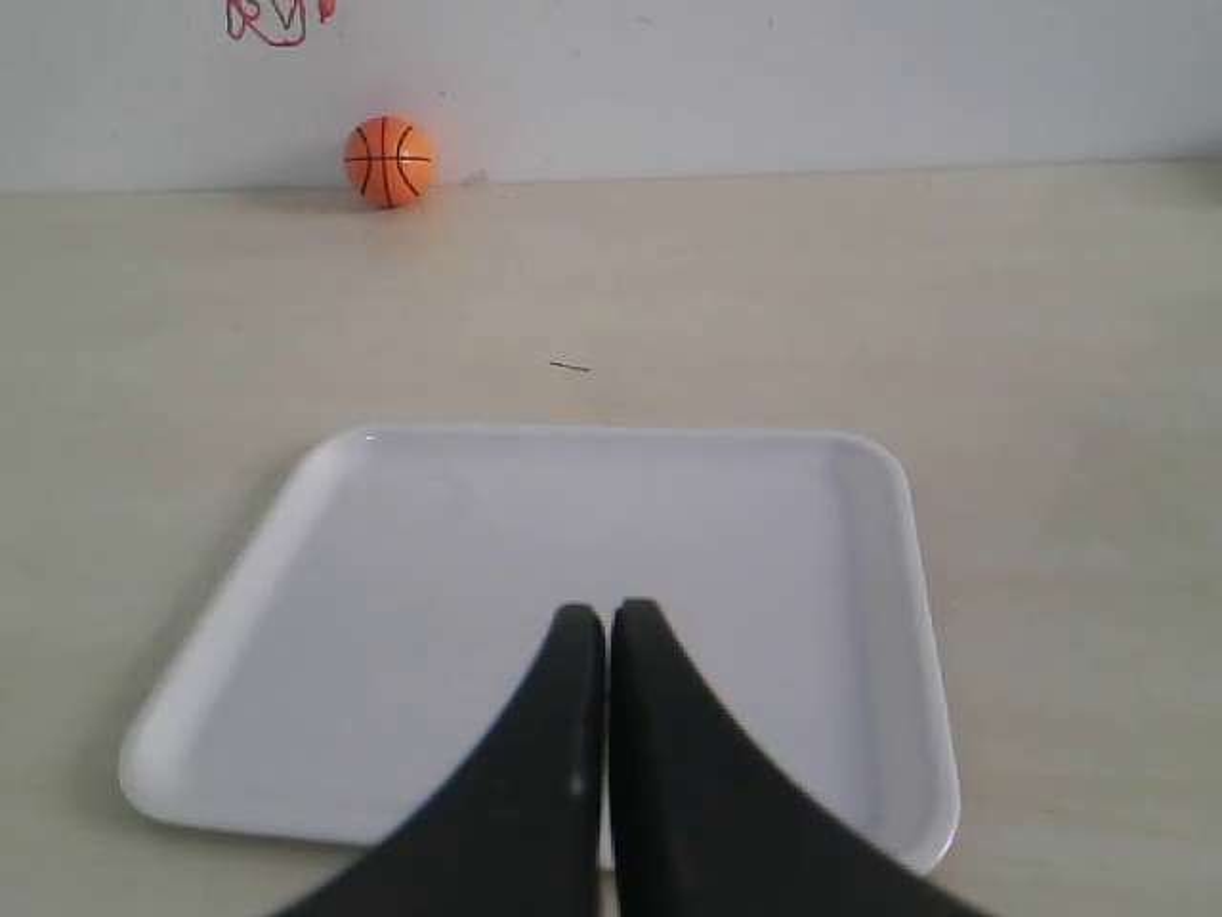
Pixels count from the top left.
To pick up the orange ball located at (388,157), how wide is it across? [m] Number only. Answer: 0.060
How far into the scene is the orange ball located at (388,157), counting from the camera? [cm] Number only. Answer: 66.6
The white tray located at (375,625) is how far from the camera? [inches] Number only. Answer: 14.1
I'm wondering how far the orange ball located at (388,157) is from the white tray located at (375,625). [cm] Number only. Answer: 41.1
